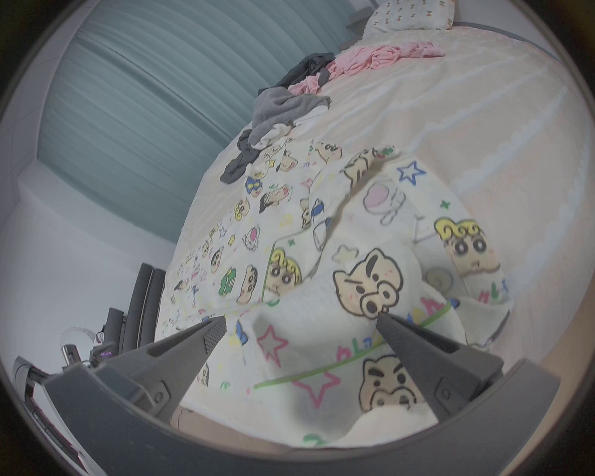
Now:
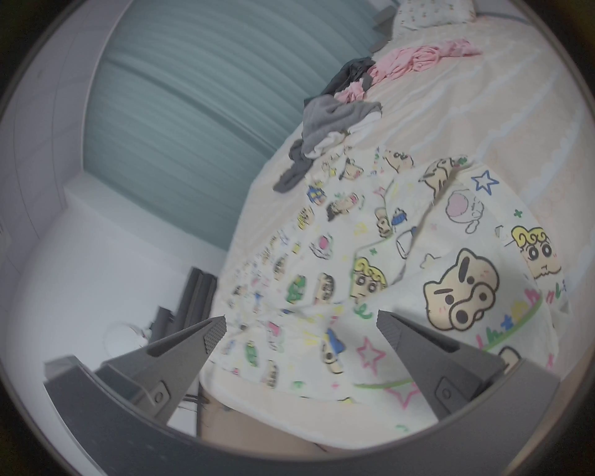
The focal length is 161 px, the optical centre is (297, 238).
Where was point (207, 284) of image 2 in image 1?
[160, 280]
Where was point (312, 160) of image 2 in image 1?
[259, 151]
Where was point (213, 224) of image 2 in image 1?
[164, 216]
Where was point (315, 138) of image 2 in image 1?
[261, 129]
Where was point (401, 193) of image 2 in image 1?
[323, 183]
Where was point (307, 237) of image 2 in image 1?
[241, 229]
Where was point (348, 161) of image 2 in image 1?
[285, 152]
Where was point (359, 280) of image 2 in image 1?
[273, 271]
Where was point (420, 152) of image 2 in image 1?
[353, 144]
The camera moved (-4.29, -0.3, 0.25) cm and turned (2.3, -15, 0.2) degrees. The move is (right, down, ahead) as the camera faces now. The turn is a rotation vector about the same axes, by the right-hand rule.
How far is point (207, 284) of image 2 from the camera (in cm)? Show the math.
Match in image 1: (160, 280)
Lens distortion: too large to triangulate
Estimated depth ≈ 191.1 cm
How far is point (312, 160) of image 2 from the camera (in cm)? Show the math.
Match in image 1: (259, 151)
Lens distortion: too large to triangulate
Estimated depth ≈ 44.1 cm
